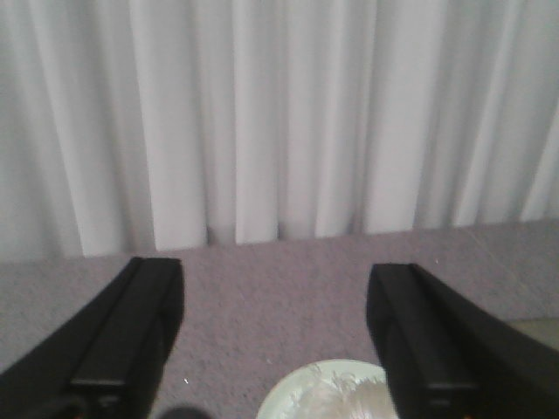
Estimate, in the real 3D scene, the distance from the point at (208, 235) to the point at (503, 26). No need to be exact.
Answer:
57 centimetres
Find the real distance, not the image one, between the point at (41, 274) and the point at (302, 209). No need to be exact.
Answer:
43 centimetres
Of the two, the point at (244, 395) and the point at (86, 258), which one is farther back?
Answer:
The point at (86, 258)
